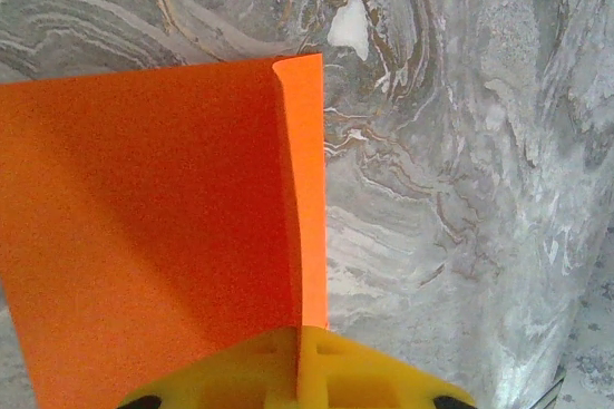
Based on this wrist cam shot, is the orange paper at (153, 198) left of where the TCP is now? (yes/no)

Yes

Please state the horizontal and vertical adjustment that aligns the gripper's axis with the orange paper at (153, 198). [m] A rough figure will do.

0.04 m to the left, then 0.02 m up

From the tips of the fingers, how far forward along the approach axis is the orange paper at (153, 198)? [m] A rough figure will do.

0.03 m

